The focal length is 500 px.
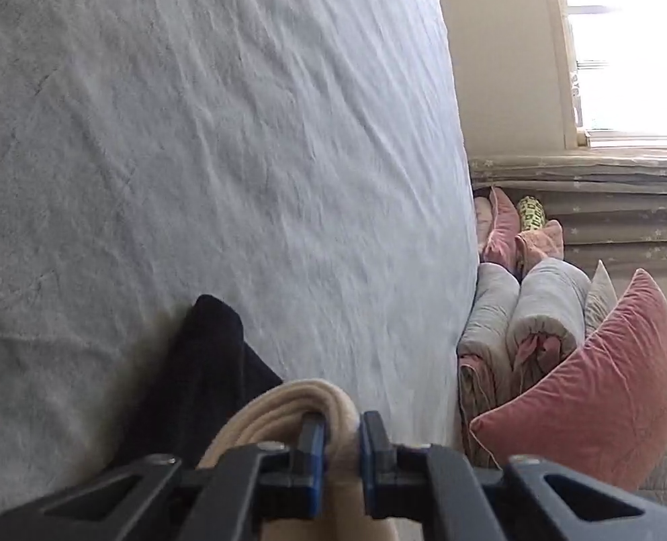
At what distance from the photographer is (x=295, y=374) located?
11.04 inches

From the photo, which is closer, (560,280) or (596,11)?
(560,280)

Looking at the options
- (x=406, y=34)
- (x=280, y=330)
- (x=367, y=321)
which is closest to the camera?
(x=280, y=330)

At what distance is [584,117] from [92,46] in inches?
100.14

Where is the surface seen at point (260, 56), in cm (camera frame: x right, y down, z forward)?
(-4.0, -11.9, 25.9)

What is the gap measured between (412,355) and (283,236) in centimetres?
33.8

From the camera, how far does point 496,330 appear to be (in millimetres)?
1028

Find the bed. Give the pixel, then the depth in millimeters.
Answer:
(109, 99), 154 millimeters

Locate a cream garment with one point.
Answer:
(277,407)

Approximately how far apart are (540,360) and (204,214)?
2.913ft

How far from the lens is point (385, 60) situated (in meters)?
0.543

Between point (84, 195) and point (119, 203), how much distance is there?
0.016m

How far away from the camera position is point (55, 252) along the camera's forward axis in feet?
0.430

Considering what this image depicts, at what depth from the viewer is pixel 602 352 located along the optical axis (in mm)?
885

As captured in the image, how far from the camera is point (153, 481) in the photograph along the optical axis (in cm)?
8.2

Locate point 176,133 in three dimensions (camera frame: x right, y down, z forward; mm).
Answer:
(-62, -55, 189)

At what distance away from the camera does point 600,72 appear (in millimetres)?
2088

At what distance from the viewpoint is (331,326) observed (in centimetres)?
33.7

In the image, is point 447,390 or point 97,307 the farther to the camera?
point 447,390
